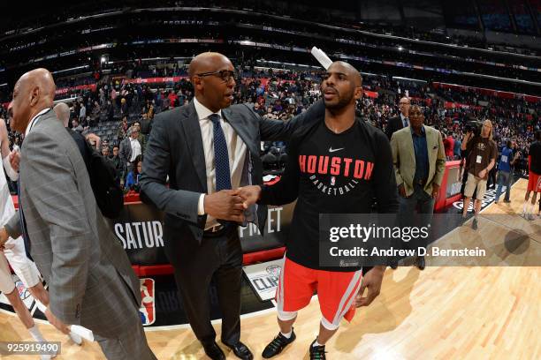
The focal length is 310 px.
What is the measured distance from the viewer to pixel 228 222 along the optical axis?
1801mm

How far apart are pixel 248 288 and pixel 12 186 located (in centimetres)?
513

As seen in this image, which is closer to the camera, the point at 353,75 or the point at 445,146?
the point at 353,75

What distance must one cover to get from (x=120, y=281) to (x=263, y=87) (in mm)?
19025

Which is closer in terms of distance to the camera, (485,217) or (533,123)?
(485,217)

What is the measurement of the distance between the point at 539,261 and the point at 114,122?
1446 cm

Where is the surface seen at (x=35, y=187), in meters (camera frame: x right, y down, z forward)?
(-0.78, 0.03, 1.03)

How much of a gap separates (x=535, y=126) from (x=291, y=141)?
2613cm

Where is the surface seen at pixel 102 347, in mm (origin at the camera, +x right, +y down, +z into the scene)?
(-755, 755, 1385)

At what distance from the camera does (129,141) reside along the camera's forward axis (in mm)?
6004

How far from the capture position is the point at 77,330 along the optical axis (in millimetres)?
2377

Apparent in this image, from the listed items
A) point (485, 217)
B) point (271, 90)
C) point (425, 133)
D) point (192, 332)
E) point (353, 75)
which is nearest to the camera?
point (353, 75)

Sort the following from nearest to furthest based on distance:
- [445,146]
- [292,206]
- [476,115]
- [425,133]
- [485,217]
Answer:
[425,133] < [292,206] < [485,217] < [445,146] < [476,115]

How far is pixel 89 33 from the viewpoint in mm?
22875

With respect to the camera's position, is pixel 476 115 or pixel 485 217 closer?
pixel 485 217

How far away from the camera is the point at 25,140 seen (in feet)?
3.36

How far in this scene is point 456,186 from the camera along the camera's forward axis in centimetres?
566

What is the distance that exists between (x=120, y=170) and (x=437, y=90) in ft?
100

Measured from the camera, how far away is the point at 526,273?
3.37m

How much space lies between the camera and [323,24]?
27125mm

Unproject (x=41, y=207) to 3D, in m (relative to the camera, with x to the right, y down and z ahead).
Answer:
(-0.77, 0.09, 1.03)

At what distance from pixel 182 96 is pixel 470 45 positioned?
28.6 metres

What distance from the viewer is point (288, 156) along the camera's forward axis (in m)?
1.69
